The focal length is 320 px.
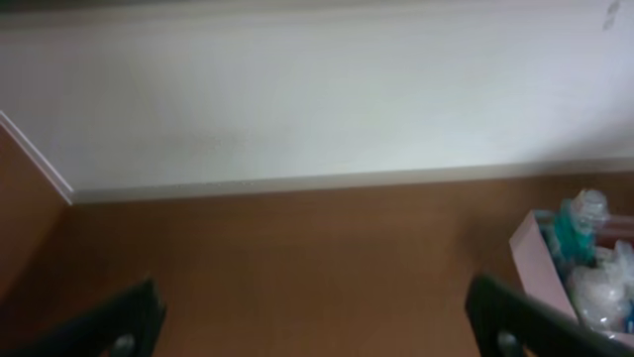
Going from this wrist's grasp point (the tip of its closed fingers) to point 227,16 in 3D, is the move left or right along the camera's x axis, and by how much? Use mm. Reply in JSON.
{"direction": "left", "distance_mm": 138}

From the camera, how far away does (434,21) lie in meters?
0.50

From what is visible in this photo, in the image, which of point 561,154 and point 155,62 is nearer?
point 155,62

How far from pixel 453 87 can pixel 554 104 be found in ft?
0.70

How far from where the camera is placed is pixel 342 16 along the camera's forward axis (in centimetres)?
49.1

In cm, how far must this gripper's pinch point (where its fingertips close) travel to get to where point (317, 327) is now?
46.1

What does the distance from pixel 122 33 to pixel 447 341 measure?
68.8cm

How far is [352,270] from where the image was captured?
0.58 m

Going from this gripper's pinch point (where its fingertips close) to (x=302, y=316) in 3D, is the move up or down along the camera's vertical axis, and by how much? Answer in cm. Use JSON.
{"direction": "down", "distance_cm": 19.0}

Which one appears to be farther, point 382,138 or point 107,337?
point 382,138

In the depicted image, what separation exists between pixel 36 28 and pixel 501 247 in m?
0.86

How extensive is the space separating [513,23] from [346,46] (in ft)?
0.88

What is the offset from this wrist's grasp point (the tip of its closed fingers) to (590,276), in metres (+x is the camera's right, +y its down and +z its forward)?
(0.363, 0.095, 0.328)

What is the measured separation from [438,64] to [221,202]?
51.6 cm

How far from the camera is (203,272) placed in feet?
1.94

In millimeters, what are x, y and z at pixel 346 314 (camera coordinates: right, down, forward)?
(44, 220, 521)

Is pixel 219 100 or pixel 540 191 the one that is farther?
pixel 540 191

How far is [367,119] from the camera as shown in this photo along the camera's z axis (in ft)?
2.06

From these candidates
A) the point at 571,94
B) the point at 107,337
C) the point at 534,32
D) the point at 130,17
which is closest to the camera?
the point at 107,337

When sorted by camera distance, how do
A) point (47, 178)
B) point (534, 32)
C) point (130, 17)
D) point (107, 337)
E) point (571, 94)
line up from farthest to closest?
1. point (47, 178)
2. point (571, 94)
3. point (534, 32)
4. point (130, 17)
5. point (107, 337)

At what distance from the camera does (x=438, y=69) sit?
55.9cm

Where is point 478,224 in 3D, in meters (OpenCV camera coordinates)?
(0.317, 0.090, 0.634)

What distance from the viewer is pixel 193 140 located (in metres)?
0.65

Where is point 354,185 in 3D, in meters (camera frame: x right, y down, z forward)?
(0.079, 0.016, 0.728)

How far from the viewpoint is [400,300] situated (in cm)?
53.3

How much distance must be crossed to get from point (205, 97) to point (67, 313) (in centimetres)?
44.2

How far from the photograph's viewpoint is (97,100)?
1.888 feet
